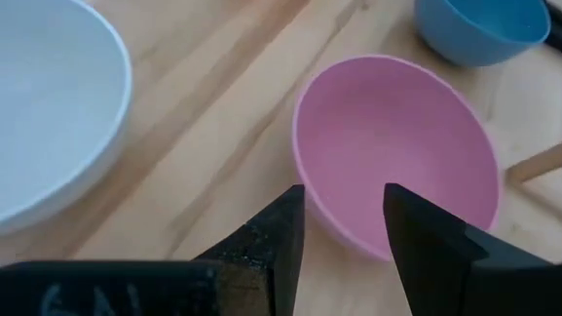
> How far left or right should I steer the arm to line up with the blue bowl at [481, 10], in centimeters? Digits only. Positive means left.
-19.8
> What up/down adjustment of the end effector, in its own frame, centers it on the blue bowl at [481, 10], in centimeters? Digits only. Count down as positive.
-7.3
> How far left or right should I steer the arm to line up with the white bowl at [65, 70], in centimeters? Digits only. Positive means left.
+17.2
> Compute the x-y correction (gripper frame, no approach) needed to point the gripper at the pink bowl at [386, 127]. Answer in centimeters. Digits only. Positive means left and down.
[-5.2, +2.7]
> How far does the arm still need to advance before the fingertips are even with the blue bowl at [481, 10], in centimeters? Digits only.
32.4
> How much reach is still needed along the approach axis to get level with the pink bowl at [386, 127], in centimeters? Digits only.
16.1
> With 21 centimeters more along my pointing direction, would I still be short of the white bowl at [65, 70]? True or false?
False
